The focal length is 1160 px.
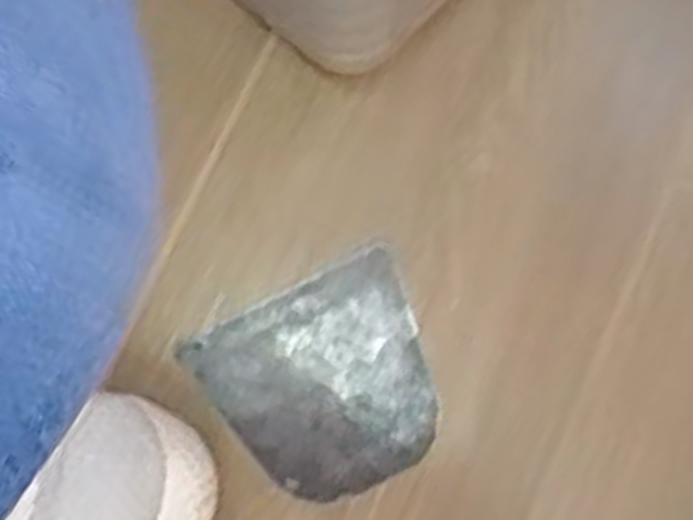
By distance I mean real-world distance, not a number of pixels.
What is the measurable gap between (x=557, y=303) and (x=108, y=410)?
0.680 feet

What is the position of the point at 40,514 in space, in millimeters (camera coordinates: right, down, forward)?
(-122, 102, 462)

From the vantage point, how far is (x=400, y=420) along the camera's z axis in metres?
0.52

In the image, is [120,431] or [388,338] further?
[388,338]

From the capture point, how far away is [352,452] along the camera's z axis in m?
0.52

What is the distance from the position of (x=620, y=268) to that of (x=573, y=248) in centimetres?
2.3

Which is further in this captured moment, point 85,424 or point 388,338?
point 388,338

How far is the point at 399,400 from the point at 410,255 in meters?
0.07

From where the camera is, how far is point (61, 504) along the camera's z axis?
1.519 feet

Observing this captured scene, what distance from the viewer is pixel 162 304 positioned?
0.53 metres

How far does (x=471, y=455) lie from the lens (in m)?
0.52

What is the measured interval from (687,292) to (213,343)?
0.718 feet

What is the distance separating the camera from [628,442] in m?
0.52

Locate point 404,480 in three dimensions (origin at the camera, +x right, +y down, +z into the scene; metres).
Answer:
(0.026, 0.099, 0.516)

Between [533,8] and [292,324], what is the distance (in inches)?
7.52

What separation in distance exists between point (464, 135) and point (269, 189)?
9.6 cm

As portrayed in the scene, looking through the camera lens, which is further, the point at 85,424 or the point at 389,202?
the point at 389,202

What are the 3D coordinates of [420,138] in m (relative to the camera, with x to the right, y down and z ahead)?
(0.035, -0.058, 0.550)

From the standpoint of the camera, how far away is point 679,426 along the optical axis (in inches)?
20.44

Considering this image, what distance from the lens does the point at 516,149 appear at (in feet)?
1.80

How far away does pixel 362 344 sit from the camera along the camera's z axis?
0.53 m
